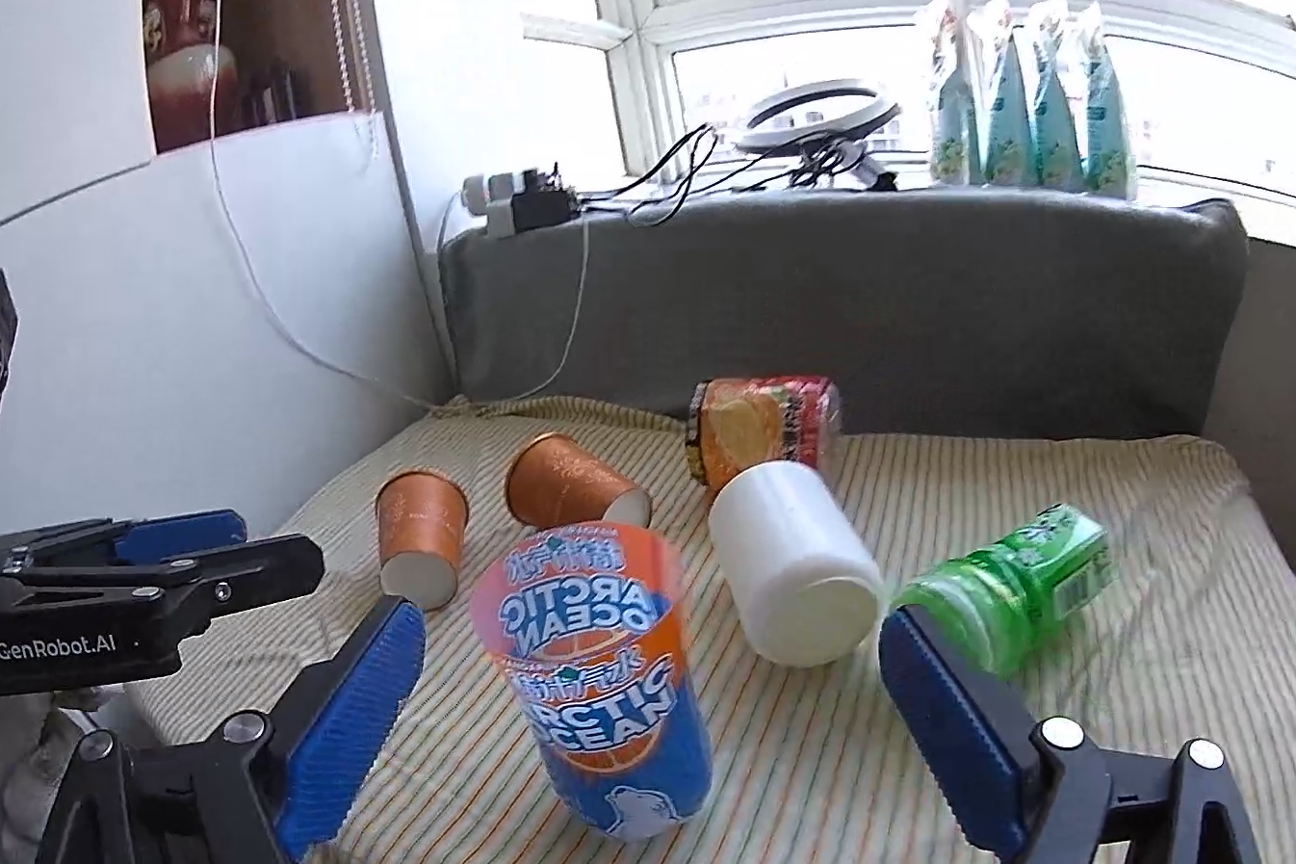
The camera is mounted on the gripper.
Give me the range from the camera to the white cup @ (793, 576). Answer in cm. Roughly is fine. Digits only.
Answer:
25
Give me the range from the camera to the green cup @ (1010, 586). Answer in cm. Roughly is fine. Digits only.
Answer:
21
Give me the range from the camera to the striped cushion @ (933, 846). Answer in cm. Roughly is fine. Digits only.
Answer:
17
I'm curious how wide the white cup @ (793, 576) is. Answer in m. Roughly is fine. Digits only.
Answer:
0.07
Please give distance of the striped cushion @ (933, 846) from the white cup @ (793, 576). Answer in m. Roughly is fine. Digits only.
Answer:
0.13
